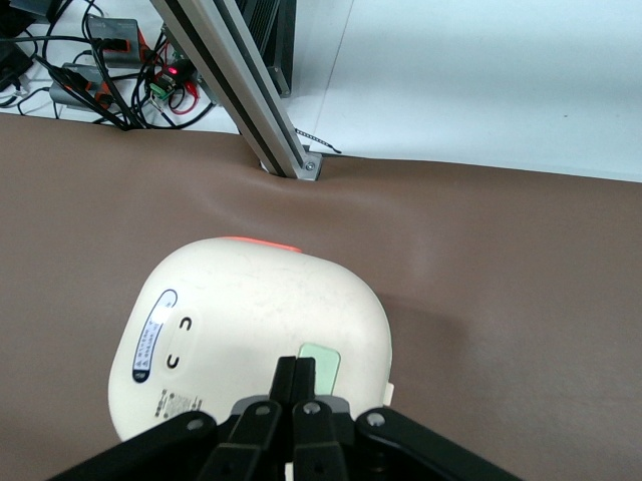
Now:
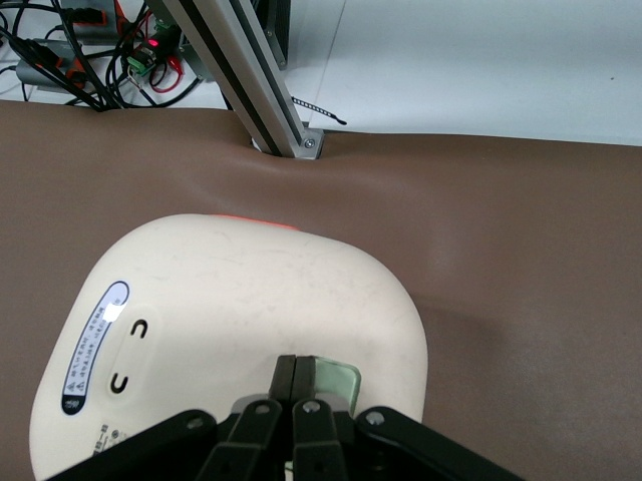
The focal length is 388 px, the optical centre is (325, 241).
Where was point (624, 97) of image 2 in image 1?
[574, 133]
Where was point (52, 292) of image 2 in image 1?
[89, 290]
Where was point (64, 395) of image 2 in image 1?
[134, 369]
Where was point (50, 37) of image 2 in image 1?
[79, 61]
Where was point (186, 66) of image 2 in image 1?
[201, 91]
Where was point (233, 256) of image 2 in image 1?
[256, 274]
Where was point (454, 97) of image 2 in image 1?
[434, 128]
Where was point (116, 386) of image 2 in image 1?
[171, 363]
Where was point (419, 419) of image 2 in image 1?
[384, 389]
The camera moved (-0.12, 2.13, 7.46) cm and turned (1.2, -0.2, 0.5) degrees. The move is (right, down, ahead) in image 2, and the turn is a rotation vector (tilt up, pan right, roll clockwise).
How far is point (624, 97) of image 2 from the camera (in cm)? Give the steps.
Same point in image 1: (574, 133)
Lens distortion: small
Without the rotation = (574, 133) rotated by (-1.2, 0.2, -0.5) degrees = (574, 139)
Shift in x = 574 - 624 = -50 px
Pixels from centre = 574 - 325 = 249 px
Depth = (focal length * move right - pixels from centre * move ahead) / shift = (388 * (-0.12) - 249 * 7.46) / (-50) = (-46.56 - 1857.54) / (-50) = -1904.1 / (-50) = 38.1 cm
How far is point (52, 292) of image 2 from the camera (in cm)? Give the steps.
Same point in image 1: (89, 290)
Lens distortion: small
Without the rotation = (89, 290) rotated by (-1.2, 0.2, -0.5) degrees = (91, 300)
Shift in x = 91 - 52 = 39 px
Pixels from centre = 91 - 325 = -234 px
Depth = (focal length * move right - pixels from centre * move ahead) / shift = (388 * (-0.12) - (-234) * 7.46) / 39 = (-46.56 - (-1745.64)) / 39 = 1699.08 / 39 = 43.6 cm
